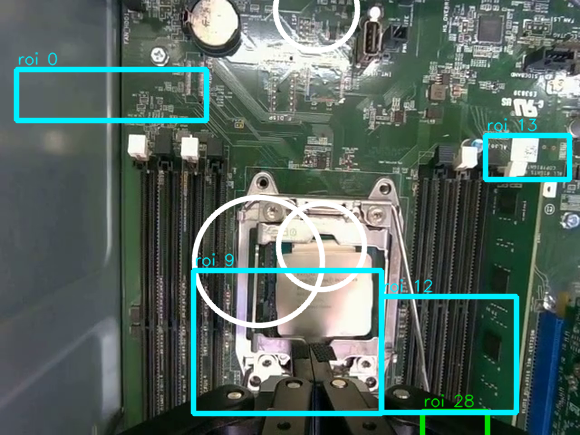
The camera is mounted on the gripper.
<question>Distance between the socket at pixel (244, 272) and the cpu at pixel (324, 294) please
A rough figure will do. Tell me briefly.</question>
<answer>Roughly 0.04 metres in a straight line.</answer>
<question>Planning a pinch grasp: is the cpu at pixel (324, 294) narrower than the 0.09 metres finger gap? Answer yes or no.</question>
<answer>yes</answer>
